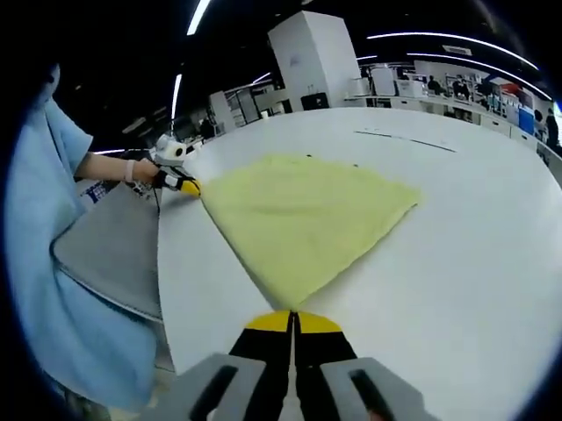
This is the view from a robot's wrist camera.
Camera distance of pixel (x=179, y=365)? In cm, please. Write numbers in words. ten centimetres
camera to the garment at (x=303, y=215) distance pls
In cm, please. Write numbers in words. twenty-one centimetres
how far away is the garment at (x=303, y=215) from pixel (x=318, y=148)
In cm, please. Write numbers in words. twenty-seven centimetres
Camera distance of pixel (x=303, y=234)? In cm, please. Write numbers in words. nineteen centimetres
Quick one: depth of pixel (x=318, y=148)? In cm, please. Write numbers in words. forty-two centimetres
Measure how far pixel (x=349, y=89) and pixel (x=212, y=307) are from each other. In cm, please. Write numbers in words. two hundred seventy-five centimetres
how far is it pixel (x=294, y=304) to pixel (x=179, y=365)
In cm, please. Write numbers in words. twelve centimetres
